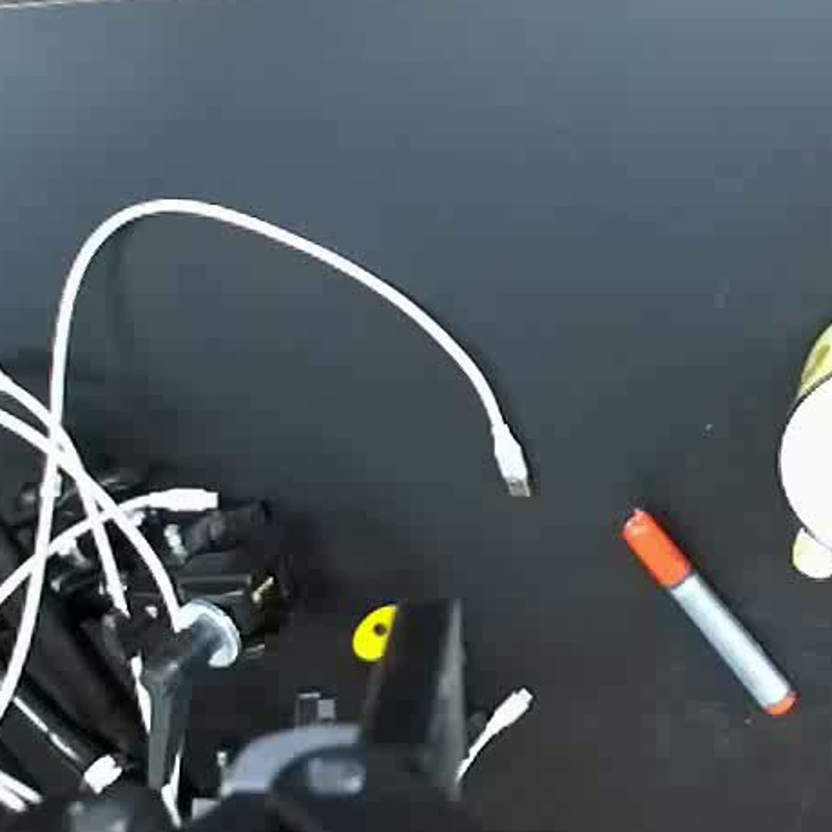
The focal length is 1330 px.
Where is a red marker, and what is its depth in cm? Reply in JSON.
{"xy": [727, 631], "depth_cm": 67.8}
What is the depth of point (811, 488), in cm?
54.8
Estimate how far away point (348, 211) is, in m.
0.631
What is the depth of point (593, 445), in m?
0.662
